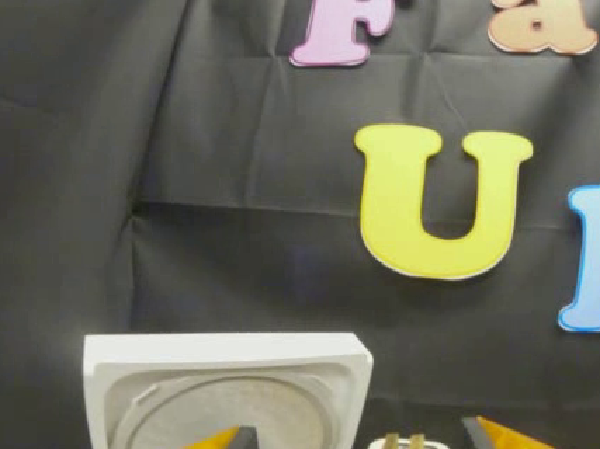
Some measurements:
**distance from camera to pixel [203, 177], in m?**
0.99 m.

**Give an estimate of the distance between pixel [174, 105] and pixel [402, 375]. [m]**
0.87 m.

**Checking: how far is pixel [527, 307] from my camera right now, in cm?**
76 cm.

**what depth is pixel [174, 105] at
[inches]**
41 in.

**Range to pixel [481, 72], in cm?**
85 cm.

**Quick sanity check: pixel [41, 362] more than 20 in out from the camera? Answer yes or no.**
Yes.

